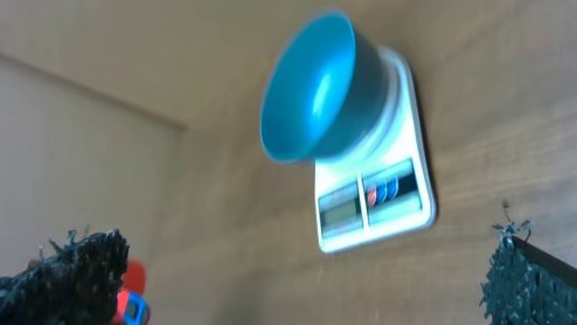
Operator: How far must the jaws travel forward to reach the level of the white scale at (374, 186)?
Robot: 10 inches
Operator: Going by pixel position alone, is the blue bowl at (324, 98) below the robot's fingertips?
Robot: no
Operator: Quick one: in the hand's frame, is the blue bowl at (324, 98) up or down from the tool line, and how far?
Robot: down by 4 inches
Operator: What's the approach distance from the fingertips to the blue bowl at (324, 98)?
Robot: 15 inches
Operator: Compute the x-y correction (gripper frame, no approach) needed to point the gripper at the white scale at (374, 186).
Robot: right by 2 inches and down by 6 inches
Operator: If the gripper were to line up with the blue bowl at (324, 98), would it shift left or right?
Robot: right
